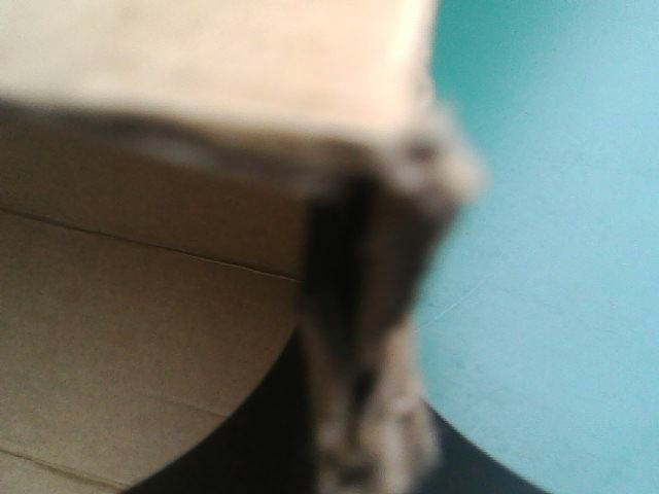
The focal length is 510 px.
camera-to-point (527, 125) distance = 26.8 cm.
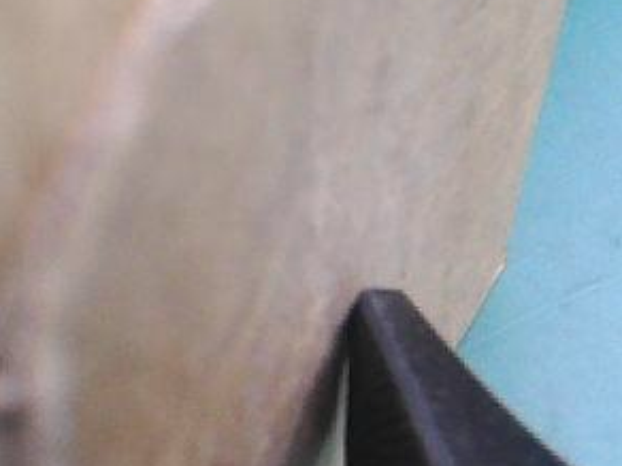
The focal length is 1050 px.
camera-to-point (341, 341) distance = 11.8 cm.
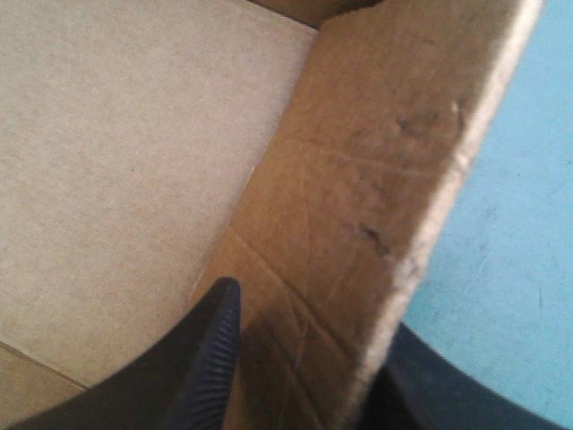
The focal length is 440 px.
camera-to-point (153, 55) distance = 18.1 cm.
